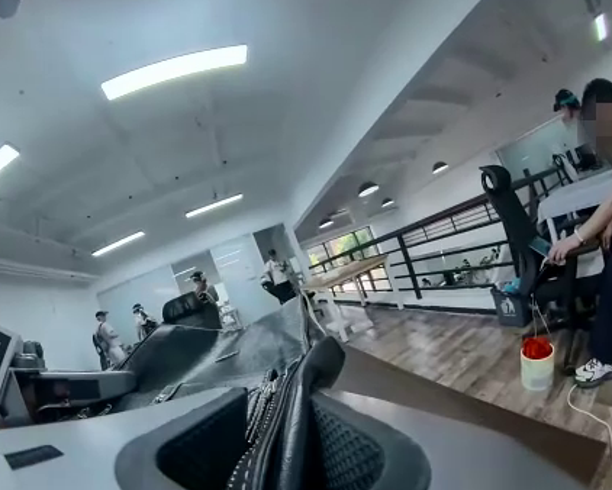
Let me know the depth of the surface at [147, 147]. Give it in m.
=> Approx. 3.04 m
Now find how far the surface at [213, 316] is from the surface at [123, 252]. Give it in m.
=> Approx. 4.99 m
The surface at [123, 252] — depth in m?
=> Approx. 4.56 m
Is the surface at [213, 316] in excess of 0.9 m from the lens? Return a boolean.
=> True
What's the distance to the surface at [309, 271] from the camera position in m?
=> Approx. 5.78 m
